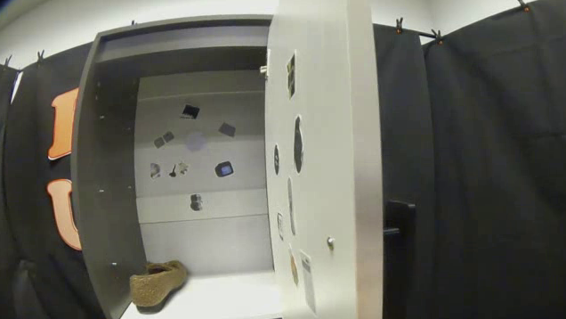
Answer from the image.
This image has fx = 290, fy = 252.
**Question:** What distance separates the shoe cabinet at (x=113, y=172) from the camera? Answer in a sentence.
**Answer:** The shoe cabinet at (x=113, y=172) is at a depth of 22.9 inches.

**Question:** What distance separates the white shelf at (x=211, y=301) from the camera? Answer in a sentence.
**Answer:** The white shelf at (x=211, y=301) is at a depth of 21.0 inches.

**Question:** What distance separates the spot at pixel (x=179, y=188) from the camera? Answer in a sentence.
**Answer:** The spot at pixel (x=179, y=188) is at a depth of 29.6 inches.

